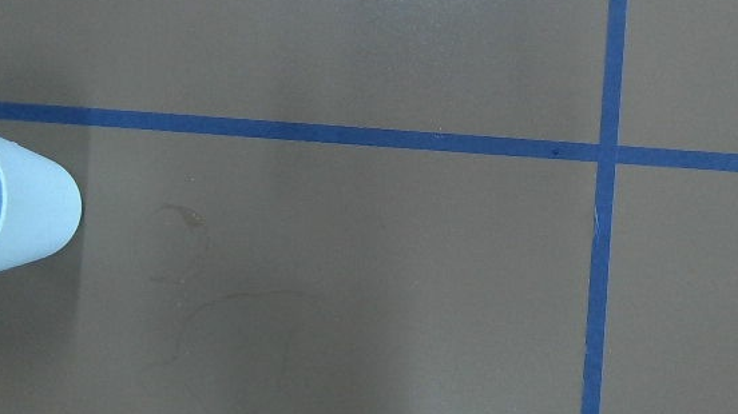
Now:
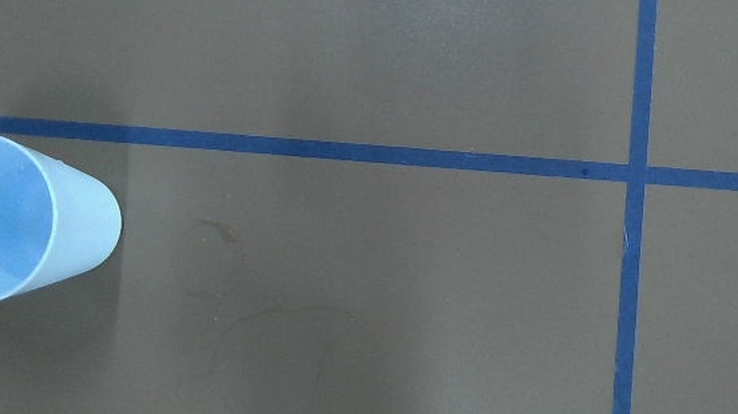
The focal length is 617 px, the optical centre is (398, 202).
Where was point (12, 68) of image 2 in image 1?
out of view
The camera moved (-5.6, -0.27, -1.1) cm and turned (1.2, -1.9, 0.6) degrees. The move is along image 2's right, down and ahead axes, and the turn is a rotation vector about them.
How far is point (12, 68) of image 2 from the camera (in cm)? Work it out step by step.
Match in image 1: out of view, so can't triangulate
Estimated depth: about 37.5 cm
